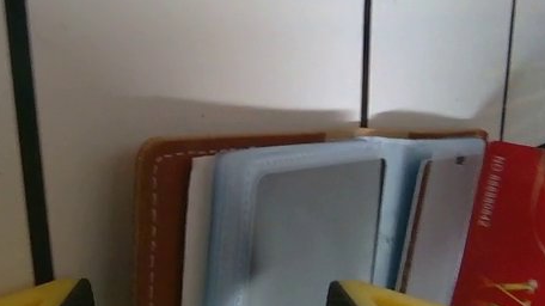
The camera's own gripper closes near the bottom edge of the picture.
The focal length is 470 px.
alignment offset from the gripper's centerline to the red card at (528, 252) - Right 11 centimetres and down 4 centimetres.
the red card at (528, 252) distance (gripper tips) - 13 centimetres.
